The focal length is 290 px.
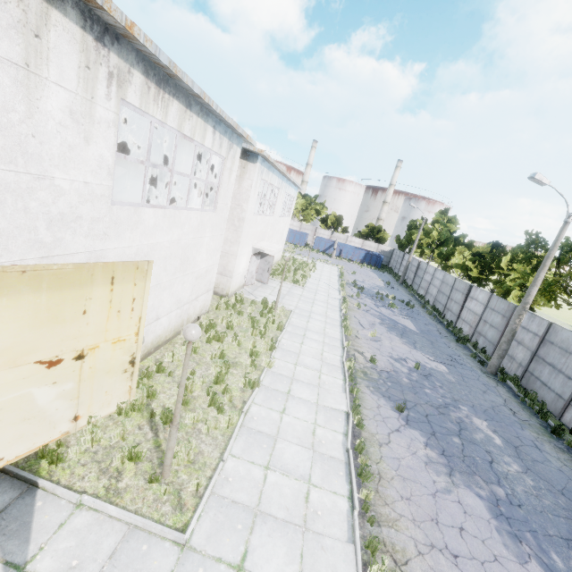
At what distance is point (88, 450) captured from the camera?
6.03 metres

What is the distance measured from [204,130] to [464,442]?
43.1ft

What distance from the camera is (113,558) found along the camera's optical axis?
14.7 ft

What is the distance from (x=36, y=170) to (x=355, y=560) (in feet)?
28.2

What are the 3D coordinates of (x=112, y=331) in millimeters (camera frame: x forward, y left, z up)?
(6125, 3723, -967)

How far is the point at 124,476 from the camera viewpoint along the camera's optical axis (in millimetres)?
5699

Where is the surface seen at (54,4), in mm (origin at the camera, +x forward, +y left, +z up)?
(4059, 3279, 4002)

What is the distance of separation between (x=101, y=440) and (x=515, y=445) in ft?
42.4

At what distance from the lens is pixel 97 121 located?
206 inches

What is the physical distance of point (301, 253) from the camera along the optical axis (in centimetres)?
4209

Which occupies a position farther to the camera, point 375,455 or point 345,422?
point 345,422

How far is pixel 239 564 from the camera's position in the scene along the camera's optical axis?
4828mm

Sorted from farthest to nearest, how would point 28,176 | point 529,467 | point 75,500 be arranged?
point 529,467 > point 75,500 > point 28,176

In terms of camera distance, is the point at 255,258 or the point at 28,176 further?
the point at 255,258

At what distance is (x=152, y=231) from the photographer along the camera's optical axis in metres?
7.78

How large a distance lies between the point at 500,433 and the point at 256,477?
9683mm

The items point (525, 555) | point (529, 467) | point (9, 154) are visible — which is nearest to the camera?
point (9, 154)

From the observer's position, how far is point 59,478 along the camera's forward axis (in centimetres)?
537

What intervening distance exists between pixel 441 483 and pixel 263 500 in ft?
16.3

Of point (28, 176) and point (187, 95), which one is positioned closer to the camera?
point (28, 176)

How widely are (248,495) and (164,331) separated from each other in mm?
6130

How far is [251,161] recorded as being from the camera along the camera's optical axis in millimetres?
14680

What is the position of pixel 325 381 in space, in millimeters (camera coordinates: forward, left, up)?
(10914, -1518, -3632)
